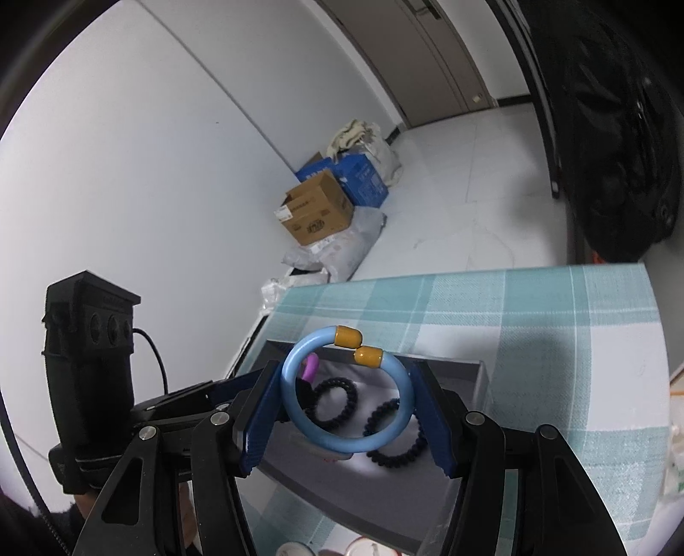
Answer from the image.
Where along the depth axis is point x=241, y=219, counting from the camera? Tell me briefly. The depth of point x=241, y=219 is 101.4 centimetres.
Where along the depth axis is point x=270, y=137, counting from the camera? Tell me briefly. The depth of point x=270, y=137 is 109.1 centimetres.
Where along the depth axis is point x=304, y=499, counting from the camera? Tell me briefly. The depth of point x=304, y=499 is 10.8 centimetres.
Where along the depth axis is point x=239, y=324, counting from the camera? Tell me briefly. The depth of point x=239, y=324 is 102.7 centimetres.
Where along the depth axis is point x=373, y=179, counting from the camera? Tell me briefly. The depth of point x=373, y=179 is 124.0 centimetres.
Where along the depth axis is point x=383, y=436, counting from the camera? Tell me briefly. The depth of point x=383, y=436 is 9.9 centimetres.
